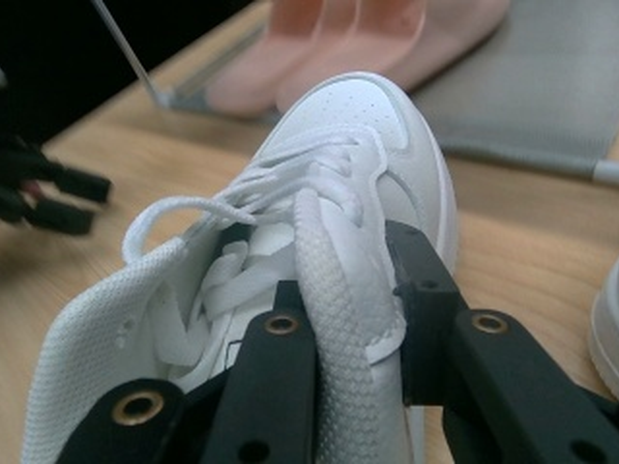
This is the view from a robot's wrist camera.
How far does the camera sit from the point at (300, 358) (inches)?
2.6 inches
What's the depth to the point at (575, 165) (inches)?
8.8 inches
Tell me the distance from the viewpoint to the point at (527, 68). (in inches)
12.1 inches
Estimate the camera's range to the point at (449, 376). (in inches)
2.9 inches
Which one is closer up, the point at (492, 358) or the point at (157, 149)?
the point at (492, 358)
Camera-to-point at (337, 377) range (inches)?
2.8 inches
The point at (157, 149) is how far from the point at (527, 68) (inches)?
13.2 inches
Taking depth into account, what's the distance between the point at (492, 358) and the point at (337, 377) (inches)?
1.0 inches
